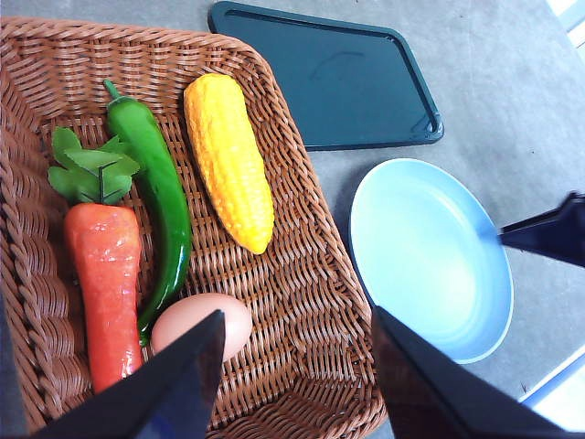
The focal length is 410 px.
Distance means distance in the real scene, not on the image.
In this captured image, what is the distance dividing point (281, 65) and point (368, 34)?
161 mm

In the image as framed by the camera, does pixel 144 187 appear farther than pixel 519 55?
No

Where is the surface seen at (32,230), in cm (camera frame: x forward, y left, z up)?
(21.8, 14.2, -0.6)

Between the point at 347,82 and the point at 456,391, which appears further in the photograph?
the point at 347,82

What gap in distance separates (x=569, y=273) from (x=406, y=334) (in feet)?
1.79

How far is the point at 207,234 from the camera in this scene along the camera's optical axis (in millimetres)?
305

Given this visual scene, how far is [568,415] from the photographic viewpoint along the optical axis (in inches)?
17.32

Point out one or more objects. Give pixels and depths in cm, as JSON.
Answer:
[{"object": "grey worktop", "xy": [512, 82], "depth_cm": 67.9}, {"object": "green pepper", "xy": [160, 210], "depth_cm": 26.9}, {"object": "yellow corn cob", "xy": [229, 160], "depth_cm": 28.8}, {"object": "basket", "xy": [275, 183], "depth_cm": 32.0}, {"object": "black tray", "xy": [329, 74], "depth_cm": 45.8}, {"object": "egg", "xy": [194, 309], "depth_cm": 24.5}]

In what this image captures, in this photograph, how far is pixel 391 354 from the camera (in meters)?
0.10

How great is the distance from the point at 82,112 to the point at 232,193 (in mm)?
126

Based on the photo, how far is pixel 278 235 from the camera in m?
0.32

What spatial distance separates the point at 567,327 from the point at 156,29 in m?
0.53

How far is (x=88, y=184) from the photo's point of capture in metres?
0.24

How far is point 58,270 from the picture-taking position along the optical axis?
0.765 feet

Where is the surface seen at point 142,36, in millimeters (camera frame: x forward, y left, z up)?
(286, 111, 125)

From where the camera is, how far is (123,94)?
1.015 feet

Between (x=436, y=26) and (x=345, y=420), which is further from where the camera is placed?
(x=436, y=26)

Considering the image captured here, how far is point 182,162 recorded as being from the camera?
321mm
